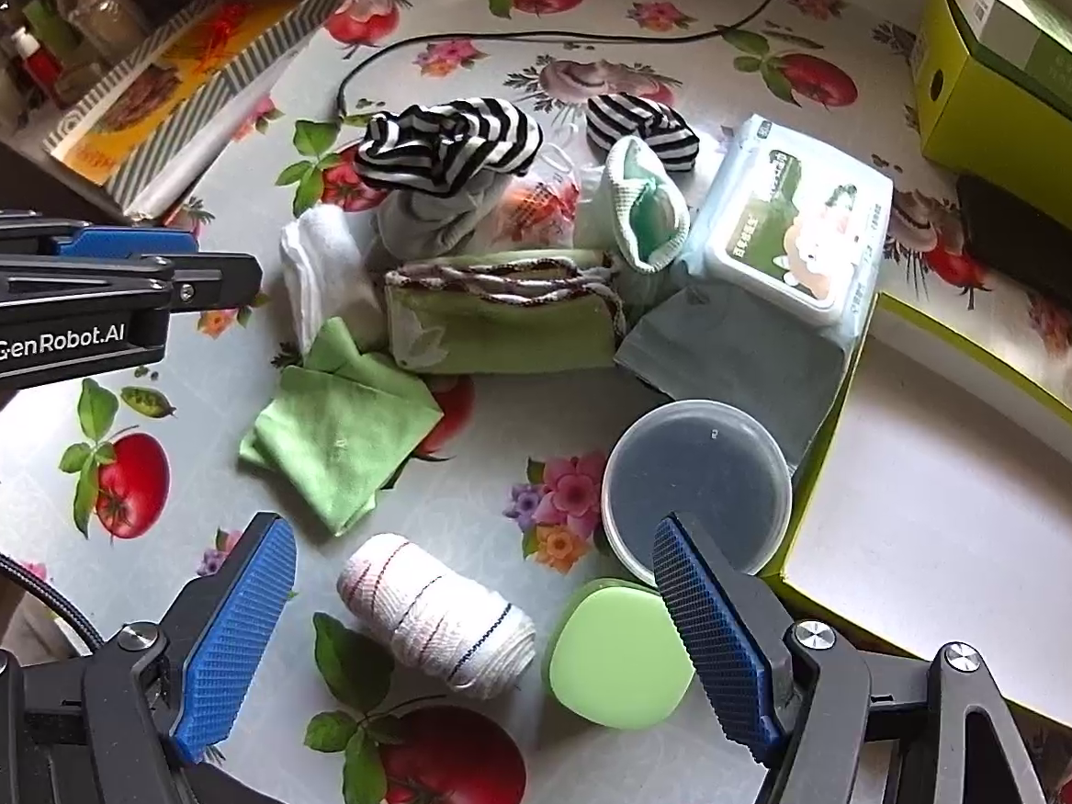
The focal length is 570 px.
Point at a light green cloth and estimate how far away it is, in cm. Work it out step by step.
Position in the image: (344, 418)
Opposite edges: (293, 484), (388, 359)
Size in pixels = √((388 - 293)² + (484 - 359)²) = 157 px
Actual size ≈ 7.9 cm
Distance = focal length · actual size / size in pixels = 570 · 7.9 / 157 = 28.7 cm
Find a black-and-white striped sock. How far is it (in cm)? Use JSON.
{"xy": [615, 115], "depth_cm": 30.8}
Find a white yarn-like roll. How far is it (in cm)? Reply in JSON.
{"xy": [447, 626], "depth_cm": 19.6}
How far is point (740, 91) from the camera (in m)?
0.337
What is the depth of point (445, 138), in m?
0.239
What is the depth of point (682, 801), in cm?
17.9
